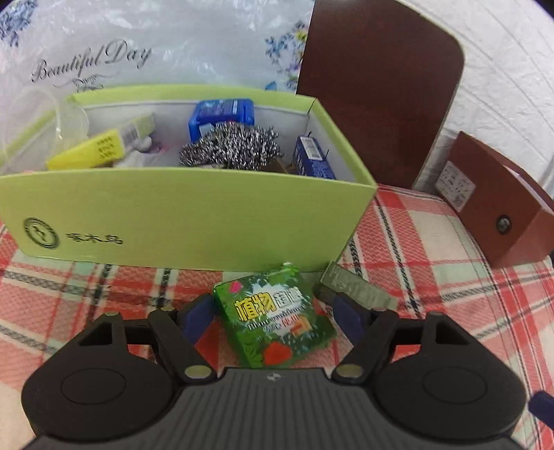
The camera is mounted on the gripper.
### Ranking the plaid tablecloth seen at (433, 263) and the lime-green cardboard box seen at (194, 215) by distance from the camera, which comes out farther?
The plaid tablecloth

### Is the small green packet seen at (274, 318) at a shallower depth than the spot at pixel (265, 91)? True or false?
True

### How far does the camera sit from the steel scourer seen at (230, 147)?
About 17.4 centimetres

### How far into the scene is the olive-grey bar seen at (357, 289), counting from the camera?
About 17.2 centimetres

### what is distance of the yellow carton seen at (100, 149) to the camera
About 13.4 centimetres

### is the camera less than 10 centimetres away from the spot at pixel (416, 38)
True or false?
False

